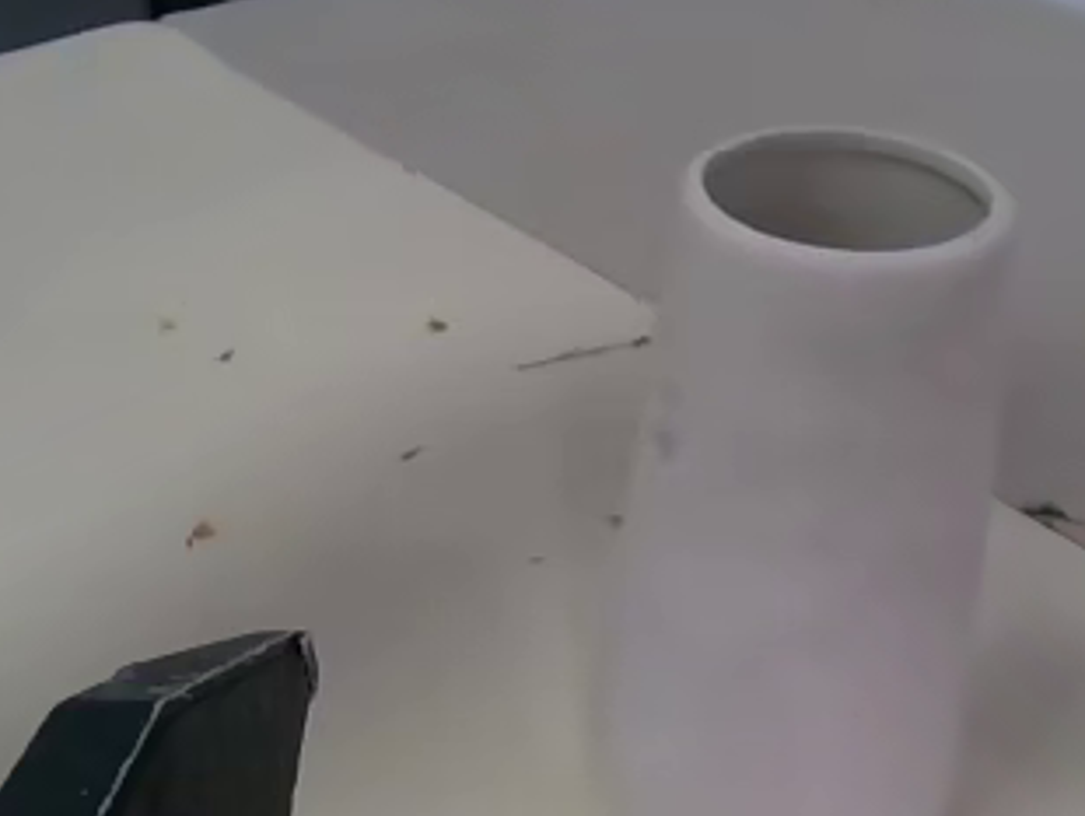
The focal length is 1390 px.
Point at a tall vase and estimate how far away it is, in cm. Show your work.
Position in the image: (806, 509)
Opposite edges: (630, 486), (984, 534)
Size in the image = sqrt((984 - 630)^2 + (534 - 486)^2) = 357 px
Physical size: about 6.5 cm
Distance = focal length * physical size / size in the image = 1390 * 6.5 / 357 = 25.3 cm
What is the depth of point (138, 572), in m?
0.360
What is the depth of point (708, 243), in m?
0.223
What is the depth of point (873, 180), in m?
0.249
